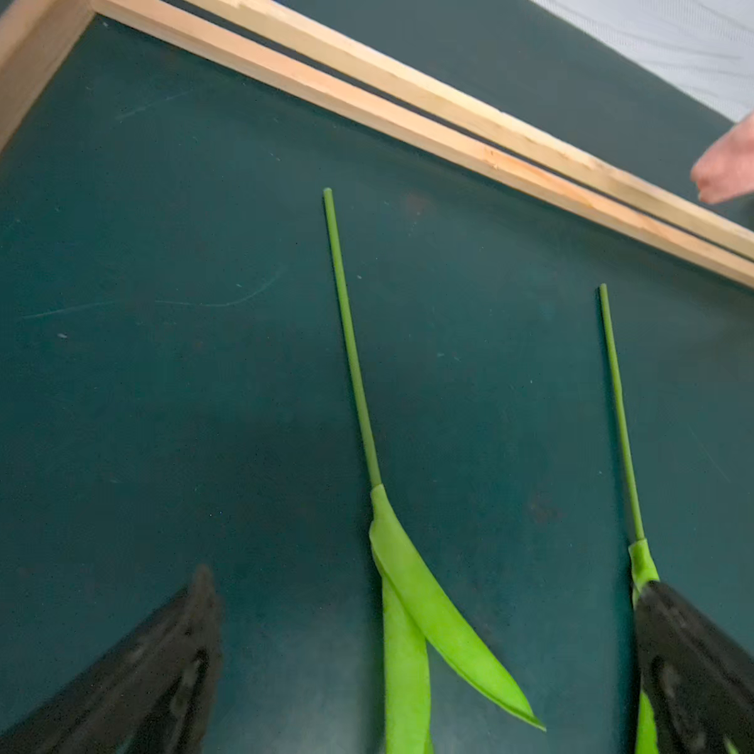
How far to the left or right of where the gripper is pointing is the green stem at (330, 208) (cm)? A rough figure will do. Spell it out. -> Six centimetres to the left.
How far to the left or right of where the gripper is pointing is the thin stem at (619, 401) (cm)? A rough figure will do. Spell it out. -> Twelve centimetres to the right.
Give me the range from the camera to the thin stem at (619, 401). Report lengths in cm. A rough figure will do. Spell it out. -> Twenty-seven centimetres.
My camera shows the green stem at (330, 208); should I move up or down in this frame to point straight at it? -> Up.
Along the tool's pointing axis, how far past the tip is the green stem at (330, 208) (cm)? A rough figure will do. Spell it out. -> Nineteen centimetres.
